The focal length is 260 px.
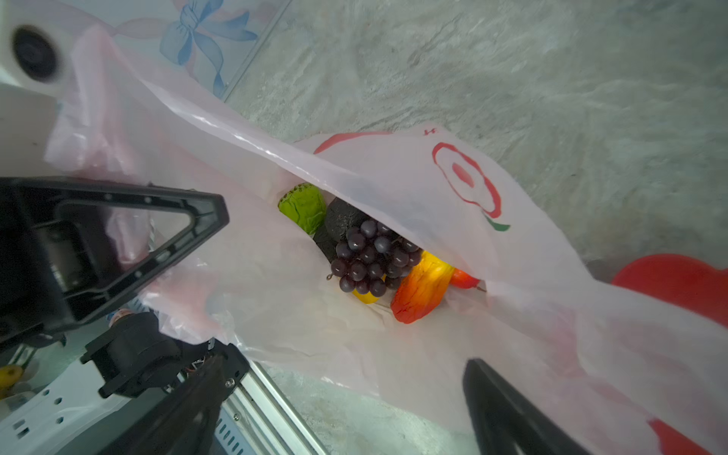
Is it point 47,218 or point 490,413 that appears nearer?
point 490,413

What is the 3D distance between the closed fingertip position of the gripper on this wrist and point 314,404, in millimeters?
343

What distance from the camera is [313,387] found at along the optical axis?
1.241 feet

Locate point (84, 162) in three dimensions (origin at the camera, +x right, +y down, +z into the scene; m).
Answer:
(-0.121, -0.029, 0.119)

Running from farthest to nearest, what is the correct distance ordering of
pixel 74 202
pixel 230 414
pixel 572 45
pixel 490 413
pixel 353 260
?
pixel 230 414, pixel 572 45, pixel 353 260, pixel 74 202, pixel 490 413

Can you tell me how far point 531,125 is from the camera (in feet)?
1.093

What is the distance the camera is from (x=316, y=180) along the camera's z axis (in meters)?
0.127

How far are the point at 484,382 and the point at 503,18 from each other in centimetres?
45.8

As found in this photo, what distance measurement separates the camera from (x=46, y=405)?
25.9 centimetres

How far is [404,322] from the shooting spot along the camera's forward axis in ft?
1.046

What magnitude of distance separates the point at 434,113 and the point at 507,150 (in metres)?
0.110

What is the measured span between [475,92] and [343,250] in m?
0.285

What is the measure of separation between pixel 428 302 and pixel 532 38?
0.359 metres

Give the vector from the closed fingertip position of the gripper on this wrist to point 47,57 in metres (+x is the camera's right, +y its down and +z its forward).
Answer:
(-0.139, -0.126, 0.026)

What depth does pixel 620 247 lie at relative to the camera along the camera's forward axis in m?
0.296

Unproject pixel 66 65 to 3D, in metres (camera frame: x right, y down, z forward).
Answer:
(-0.136, -0.075, 0.124)

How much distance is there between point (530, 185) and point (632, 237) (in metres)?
0.117

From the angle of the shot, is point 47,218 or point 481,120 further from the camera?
point 481,120

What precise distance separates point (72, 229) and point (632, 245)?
1.610 feet

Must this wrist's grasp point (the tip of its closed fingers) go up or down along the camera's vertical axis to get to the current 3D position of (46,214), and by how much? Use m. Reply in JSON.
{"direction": "up", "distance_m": 0.056}

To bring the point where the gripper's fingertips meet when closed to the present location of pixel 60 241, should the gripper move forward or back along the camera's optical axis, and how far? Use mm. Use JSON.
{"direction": "forward", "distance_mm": 22}

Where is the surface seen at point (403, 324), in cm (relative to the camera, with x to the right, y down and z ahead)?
(7.5, 11.5, 32.3)

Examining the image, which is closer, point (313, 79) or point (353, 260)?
point (353, 260)

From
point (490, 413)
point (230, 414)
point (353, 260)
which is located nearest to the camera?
point (490, 413)

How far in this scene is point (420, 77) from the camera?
0.380 m

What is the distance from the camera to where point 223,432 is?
0.406m

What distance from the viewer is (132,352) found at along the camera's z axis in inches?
11.88
